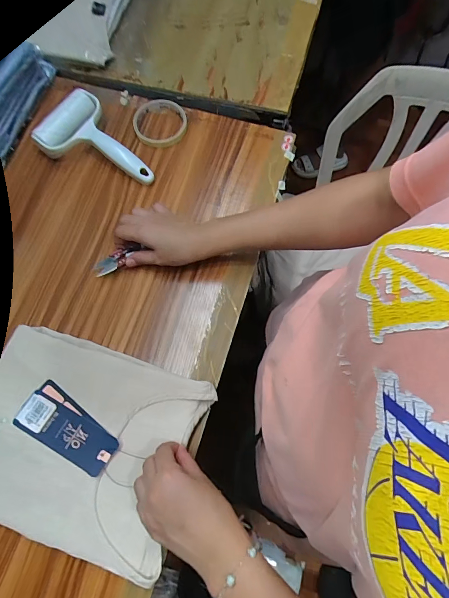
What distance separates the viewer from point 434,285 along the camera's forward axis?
0.151 metres

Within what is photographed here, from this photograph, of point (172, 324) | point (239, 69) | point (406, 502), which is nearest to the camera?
point (406, 502)

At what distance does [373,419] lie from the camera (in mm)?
167

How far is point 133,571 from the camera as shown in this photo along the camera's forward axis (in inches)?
13.69

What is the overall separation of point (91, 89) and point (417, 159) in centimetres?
54.4

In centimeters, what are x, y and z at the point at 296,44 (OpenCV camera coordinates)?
(13.8, -48.6, 63.1)

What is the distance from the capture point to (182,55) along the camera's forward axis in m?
0.618

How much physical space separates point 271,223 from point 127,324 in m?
0.232

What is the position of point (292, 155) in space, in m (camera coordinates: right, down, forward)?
(0.107, -0.227, 0.522)

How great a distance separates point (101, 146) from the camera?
48.4 centimetres

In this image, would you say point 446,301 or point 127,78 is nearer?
point 446,301

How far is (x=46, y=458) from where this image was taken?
1.217 ft

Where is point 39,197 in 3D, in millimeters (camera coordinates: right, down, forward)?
(-305, -167, 544)

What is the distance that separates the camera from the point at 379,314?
17.0 cm

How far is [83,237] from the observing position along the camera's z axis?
0.551 metres

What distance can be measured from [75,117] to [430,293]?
562 millimetres

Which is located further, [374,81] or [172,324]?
[374,81]

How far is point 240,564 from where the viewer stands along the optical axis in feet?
0.899

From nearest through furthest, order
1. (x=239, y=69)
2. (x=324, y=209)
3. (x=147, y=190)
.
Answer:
(x=324, y=209) → (x=147, y=190) → (x=239, y=69)

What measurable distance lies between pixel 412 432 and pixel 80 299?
42.2 centimetres

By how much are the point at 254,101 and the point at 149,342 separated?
1.359 ft

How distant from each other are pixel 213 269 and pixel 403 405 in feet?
1.141

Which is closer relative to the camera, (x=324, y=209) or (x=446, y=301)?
(x=446, y=301)
